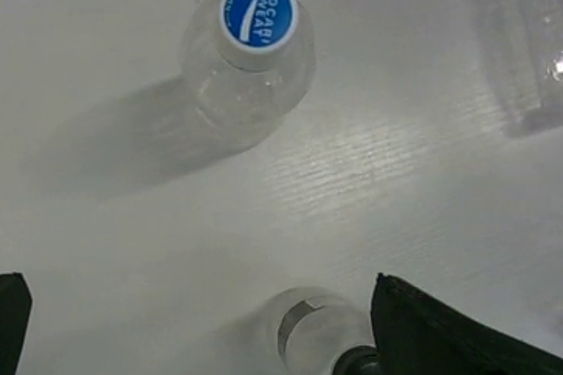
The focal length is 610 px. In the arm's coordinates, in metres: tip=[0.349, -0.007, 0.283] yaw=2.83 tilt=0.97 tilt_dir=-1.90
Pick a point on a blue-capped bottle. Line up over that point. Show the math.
Blue-capped bottle: pixel (248, 48)
Going straight down, the gripper lands at: (205, 277)
Offset right in the picture ~ 0.019 m
Offset up in the picture ~ 0.083 m
Picture right, in the arm's axes = (cos(yaw), sin(yaw)) = (cos(2.83), sin(2.83)) = (-0.952, 0.307)
Picture up, in the arm's axes = (-sin(yaw), cos(yaw)) = (-0.307, -0.952)
Move = offset right * picture right + offset up * picture up = 0.019 * (-0.952, 0.307) + 0.083 * (-0.307, -0.952) = (-0.044, -0.073) m
New position = tip + move = (0.349, -0.007) + (-0.044, -0.073) = (0.305, -0.080) m
Length of the move = sqrt((-0.044)**2 + (-0.073)**2) = 0.085 m
Lined up before moving (within 0.02 m)? 0.085 >= 0.02, so no
